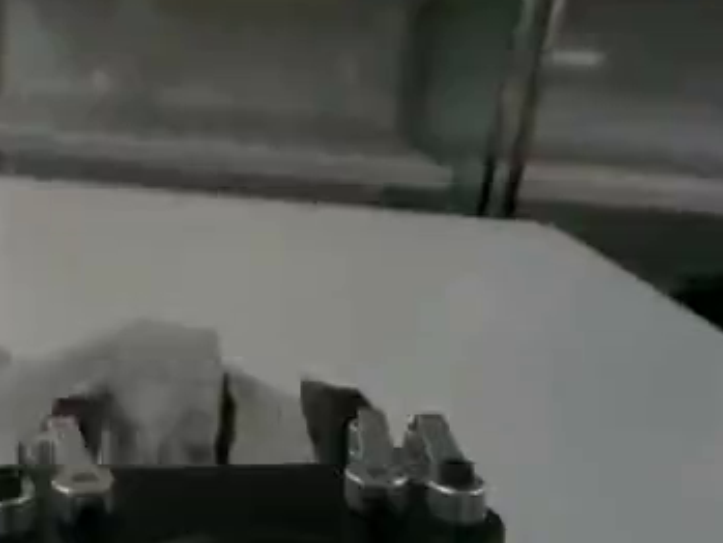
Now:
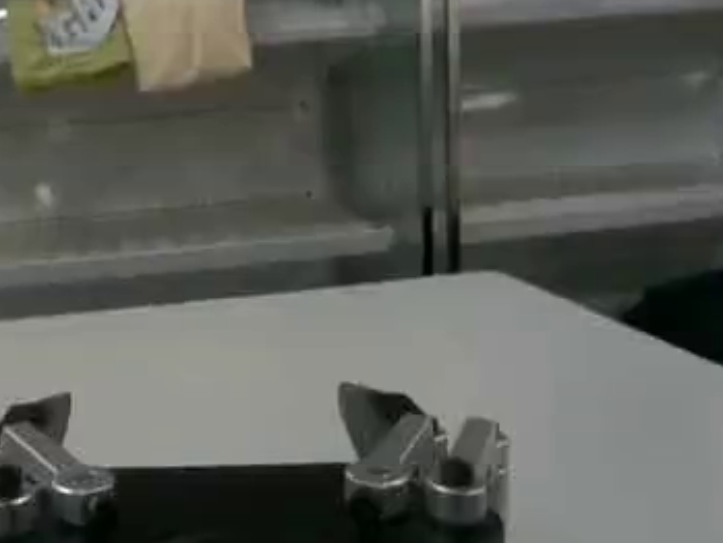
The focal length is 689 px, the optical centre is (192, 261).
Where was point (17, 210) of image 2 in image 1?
[89, 83]
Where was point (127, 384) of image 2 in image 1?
[189, 260]
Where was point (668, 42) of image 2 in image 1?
out of view
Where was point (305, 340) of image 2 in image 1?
[355, 254]
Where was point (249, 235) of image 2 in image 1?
[310, 149]
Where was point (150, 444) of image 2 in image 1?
[207, 312]
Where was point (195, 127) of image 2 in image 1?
[277, 31]
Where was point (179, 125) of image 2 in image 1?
[261, 26]
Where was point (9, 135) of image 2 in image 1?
[92, 7]
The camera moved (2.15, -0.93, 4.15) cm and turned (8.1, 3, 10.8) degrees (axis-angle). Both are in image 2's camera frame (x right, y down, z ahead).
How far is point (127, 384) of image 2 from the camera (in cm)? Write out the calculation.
Match in image 1: (189, 260)
Lens distortion: small
Without the rotation = (189, 260) rotated by (-8.1, -3, -10.8) degrees = (162, 362)
Disparity in x = 162 - 127 = 35 px
Pixels from centre = 162 - 192 = -30 px
Depth = (focal length * move right - pixels from centre * move ahead) / disparity = (689 * 2.15 - (-30) * 4.15) / 35 = (1481.35 - (-124.5)) / 35 = 1605.85 / 35 = 45.9 cm
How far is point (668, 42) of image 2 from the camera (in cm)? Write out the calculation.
Match in image 1: out of view, so can't triangulate
Depth ~ 151.7 cm
